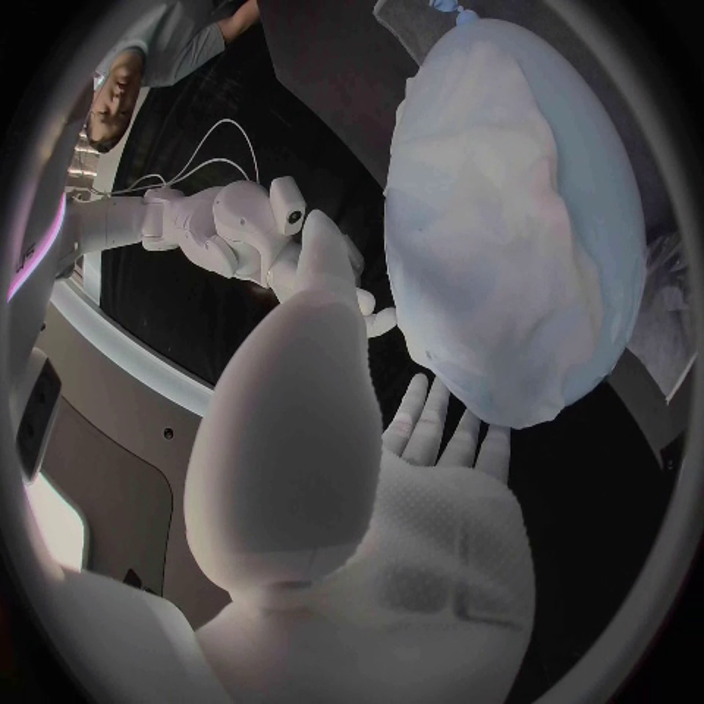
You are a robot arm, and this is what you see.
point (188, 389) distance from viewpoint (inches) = 51.7
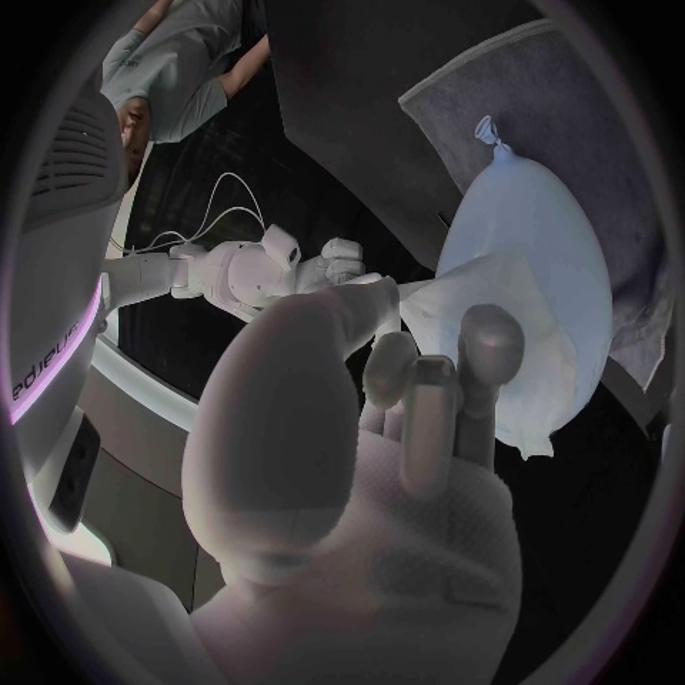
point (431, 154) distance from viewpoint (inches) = 7.7
